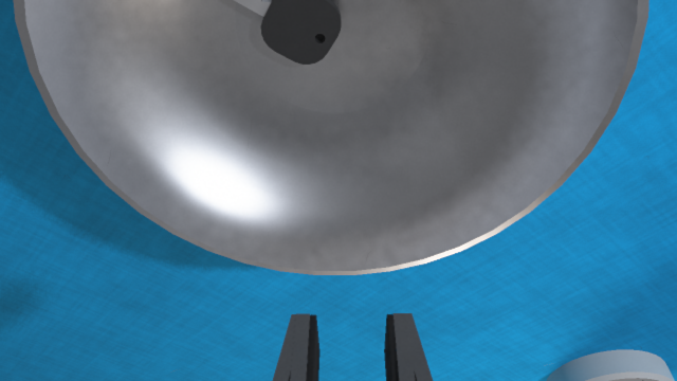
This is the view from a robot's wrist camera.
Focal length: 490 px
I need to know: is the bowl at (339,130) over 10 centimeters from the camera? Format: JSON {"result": true}
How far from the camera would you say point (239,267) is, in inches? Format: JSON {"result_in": 11.7}
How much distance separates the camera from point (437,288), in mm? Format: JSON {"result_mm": 309}
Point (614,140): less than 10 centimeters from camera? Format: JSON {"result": false}
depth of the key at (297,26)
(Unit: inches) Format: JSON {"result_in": 7.3}
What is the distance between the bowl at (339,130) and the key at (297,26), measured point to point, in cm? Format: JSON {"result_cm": 5.3}
